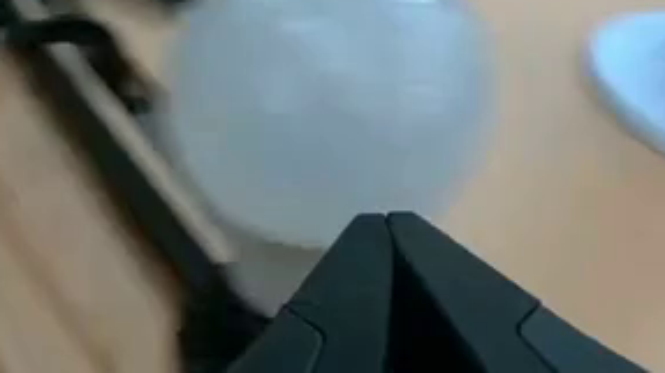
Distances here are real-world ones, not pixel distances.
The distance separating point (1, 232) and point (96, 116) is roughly 4 inches.
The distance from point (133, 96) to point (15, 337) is 9 inches.
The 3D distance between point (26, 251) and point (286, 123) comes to 14 inches.
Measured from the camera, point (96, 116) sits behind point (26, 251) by 3 inches.
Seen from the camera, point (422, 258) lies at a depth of 4 inches.
